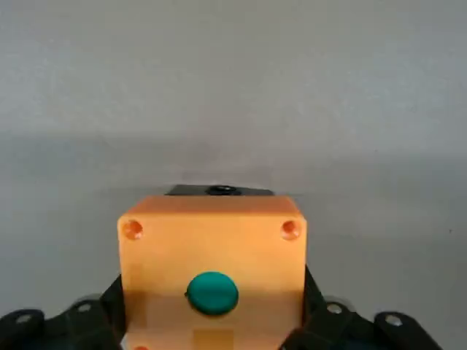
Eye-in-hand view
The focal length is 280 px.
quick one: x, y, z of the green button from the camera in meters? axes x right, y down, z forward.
(-0.009, 0.048, 0.118)
